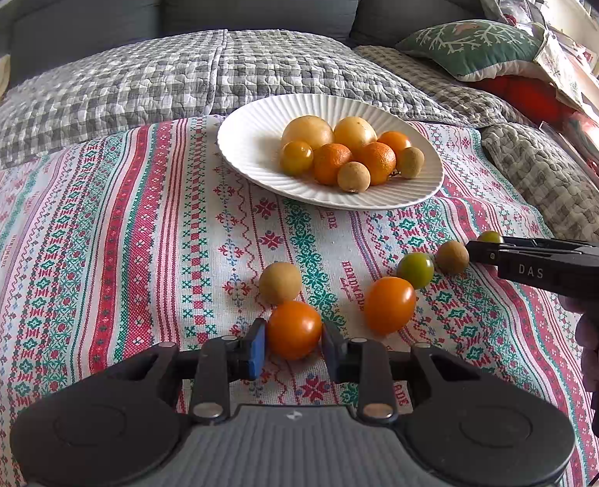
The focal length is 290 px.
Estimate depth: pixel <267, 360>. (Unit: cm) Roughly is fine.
15 cm
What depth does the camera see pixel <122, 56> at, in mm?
442 mm
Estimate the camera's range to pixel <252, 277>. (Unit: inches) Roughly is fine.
8 in
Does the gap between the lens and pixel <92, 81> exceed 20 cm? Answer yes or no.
yes
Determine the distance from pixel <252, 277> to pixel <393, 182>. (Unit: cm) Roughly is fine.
15 cm
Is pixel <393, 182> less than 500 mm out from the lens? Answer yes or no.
yes
